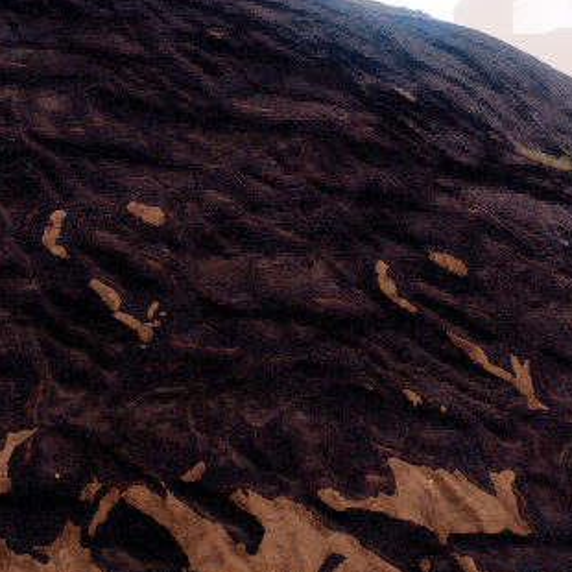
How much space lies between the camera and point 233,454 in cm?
388

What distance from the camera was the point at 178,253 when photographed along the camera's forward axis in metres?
5.27

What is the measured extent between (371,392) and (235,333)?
1.11 meters

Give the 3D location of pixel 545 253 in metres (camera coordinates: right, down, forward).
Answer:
(2.84, -0.39, 6.49)

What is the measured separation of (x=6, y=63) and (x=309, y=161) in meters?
3.82

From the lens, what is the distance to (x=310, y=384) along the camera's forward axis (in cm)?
447

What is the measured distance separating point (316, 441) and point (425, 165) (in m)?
4.27

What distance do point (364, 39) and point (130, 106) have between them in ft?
16.6

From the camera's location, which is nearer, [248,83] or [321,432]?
[321,432]

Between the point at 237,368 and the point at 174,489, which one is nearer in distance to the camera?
the point at 174,489

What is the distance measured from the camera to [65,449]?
3.70 m

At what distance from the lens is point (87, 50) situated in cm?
725

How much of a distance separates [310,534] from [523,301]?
3366mm

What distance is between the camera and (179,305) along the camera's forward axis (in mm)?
4785

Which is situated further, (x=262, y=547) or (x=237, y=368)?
(x=237, y=368)

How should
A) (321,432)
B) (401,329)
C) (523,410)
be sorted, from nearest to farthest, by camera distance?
1. (321,432)
2. (523,410)
3. (401,329)

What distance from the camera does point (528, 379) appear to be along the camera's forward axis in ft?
16.5

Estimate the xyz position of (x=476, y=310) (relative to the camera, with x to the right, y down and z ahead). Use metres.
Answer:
(1.77, 0.19, 5.58)

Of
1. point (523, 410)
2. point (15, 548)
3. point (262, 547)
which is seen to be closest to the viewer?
point (15, 548)

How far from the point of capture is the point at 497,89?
11173 millimetres

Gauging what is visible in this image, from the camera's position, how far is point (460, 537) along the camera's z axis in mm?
3765

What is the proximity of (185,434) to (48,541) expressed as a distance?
3.07ft

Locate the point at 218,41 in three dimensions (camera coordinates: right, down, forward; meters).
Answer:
(-0.98, -3.56, 8.09)
